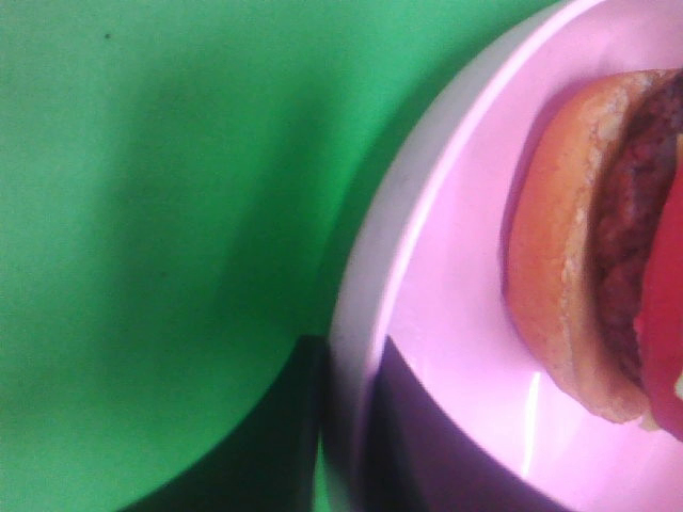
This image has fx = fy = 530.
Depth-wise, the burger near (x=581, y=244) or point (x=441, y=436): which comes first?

point (x=441, y=436)

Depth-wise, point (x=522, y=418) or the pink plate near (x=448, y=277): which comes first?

the pink plate near (x=448, y=277)

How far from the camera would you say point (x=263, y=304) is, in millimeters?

~128 millimeters

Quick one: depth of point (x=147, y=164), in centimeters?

~11.1 centimeters

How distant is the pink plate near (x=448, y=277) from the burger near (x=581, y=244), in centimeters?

~3.2 centimeters

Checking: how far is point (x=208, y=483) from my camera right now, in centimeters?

~6.3 centimeters

